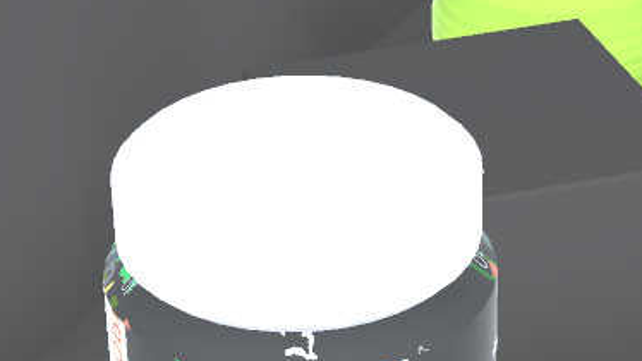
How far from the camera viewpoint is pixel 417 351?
318mm

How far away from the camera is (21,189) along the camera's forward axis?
44.7 cm

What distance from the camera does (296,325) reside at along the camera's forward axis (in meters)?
0.312

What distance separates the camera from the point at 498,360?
43.7 cm

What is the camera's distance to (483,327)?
33.0 centimetres

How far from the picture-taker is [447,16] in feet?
1.737

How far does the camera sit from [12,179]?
0.443 metres

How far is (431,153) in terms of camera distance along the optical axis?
0.329 meters

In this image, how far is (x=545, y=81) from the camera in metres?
0.459
